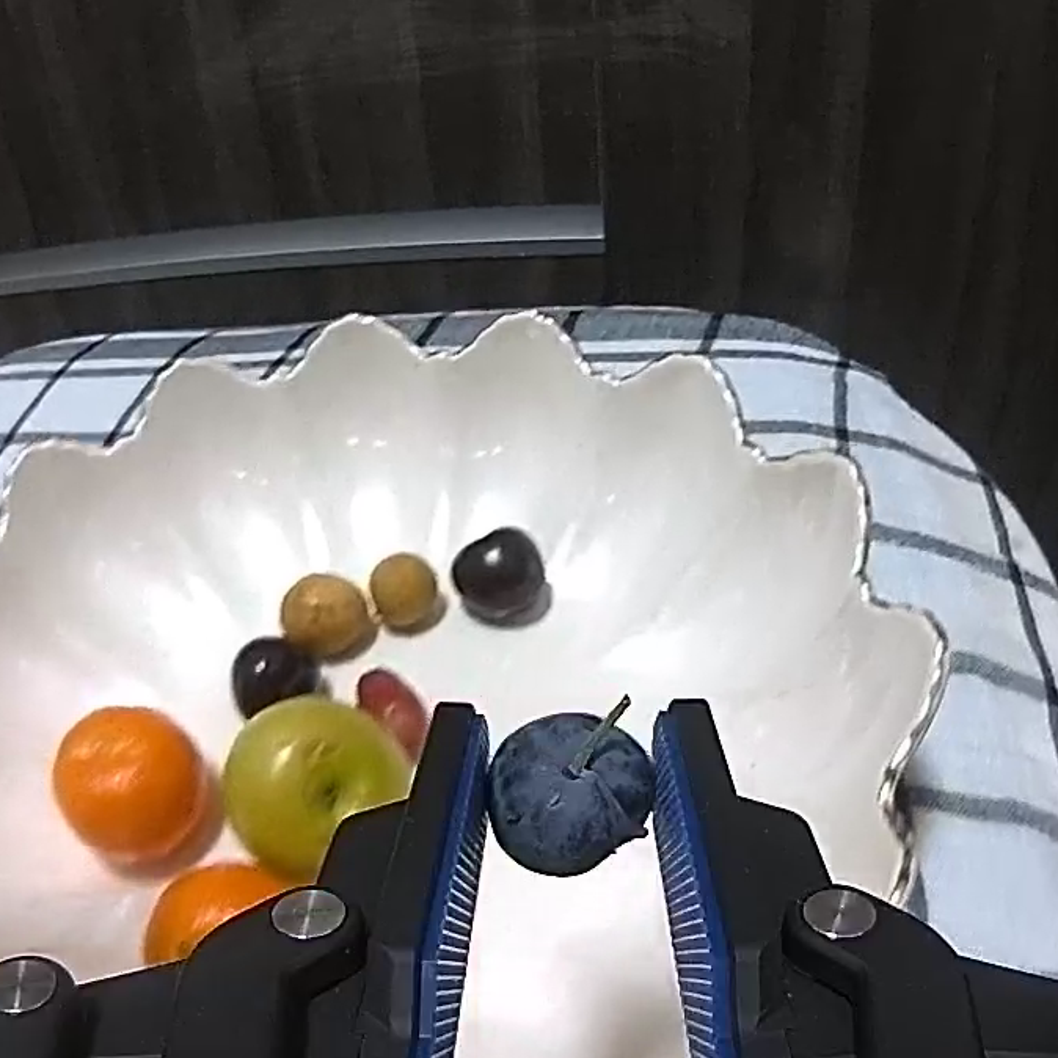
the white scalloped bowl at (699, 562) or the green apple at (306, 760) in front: green apple
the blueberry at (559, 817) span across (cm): 2.0
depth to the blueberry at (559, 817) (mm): 108
